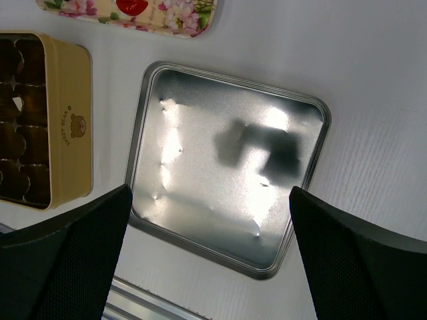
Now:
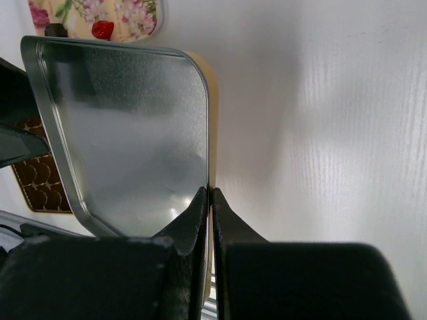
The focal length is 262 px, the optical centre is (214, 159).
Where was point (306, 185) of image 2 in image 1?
hidden
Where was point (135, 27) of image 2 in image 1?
[172, 20]
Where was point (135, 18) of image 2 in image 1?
[176, 11]
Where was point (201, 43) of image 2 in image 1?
[245, 67]
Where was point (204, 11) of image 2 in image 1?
[260, 37]
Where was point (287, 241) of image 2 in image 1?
on the gripper
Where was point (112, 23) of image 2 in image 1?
[145, 5]
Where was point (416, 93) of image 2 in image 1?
out of view
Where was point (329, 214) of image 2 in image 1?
hidden
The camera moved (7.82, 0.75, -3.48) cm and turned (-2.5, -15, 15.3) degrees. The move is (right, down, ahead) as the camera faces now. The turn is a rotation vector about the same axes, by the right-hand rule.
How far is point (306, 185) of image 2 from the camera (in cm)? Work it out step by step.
Match in image 1: hidden, so can't triangulate
Estimated depth ~ 25.5 cm
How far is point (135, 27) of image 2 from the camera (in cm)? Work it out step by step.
Match in image 1: (172, 20)
Lens distortion: small
Without the rotation = (172, 20) rotated by (2.5, 15, -15.3) degrees = (203, 16)
Shift in x = 203 - 135 = 68 px
Pixels from centre = 203 - 214 = -11 px
Depth = (focal length * move right - pixels from centre * move ahead) / shift = (262 * 7.82 - (-11) * (-3.48)) / 68 = (2048.84 - 38.28) / 68 = 2010.56 / 68 = 29.6 cm
